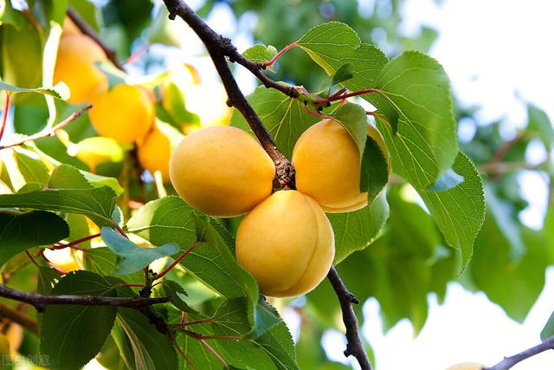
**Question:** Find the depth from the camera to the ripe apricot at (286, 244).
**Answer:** About 18.2 inches from the camera.

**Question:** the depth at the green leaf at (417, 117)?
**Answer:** Its depth is about 18.8 inches.

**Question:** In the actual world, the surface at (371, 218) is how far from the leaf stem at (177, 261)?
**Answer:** Approximately 5.3 inches.

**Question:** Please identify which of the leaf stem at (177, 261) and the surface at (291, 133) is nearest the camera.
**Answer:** Looks like the leaf stem at (177, 261).

